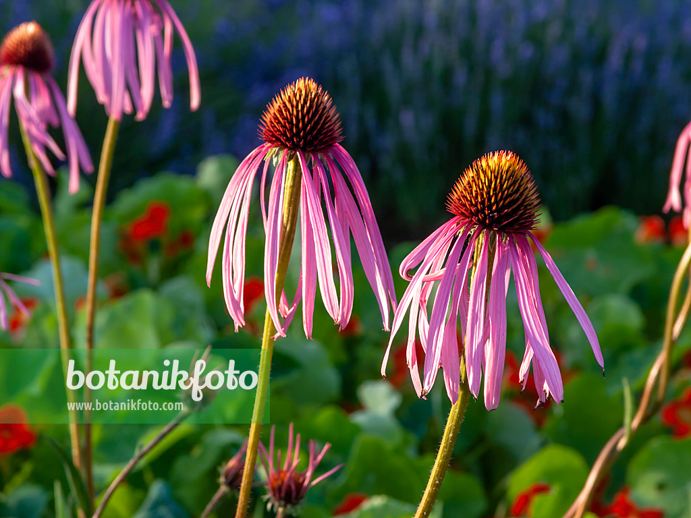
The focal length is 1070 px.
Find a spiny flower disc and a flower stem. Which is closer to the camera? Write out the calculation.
Spiny flower disc: at (496, 193), depth ≈ 33.4 cm
Flower stem: at (94, 277), depth ≈ 43.7 cm
Comparison: 33.4 < 43.7
Closer: spiny flower disc
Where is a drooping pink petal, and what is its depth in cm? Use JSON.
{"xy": [274, 242], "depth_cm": 32.7}
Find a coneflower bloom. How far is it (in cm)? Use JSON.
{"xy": [320, 177], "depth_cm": 34.4}
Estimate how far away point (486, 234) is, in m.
0.330
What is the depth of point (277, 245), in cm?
32.6
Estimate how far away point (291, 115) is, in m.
0.337
